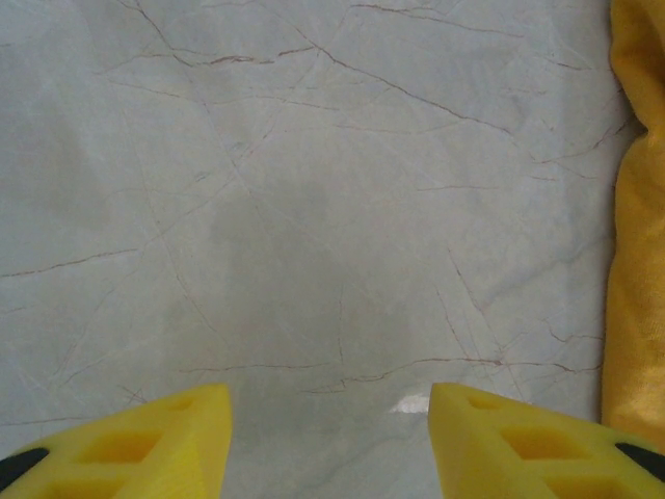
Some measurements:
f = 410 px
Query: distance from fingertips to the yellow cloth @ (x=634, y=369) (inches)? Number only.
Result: 3.6
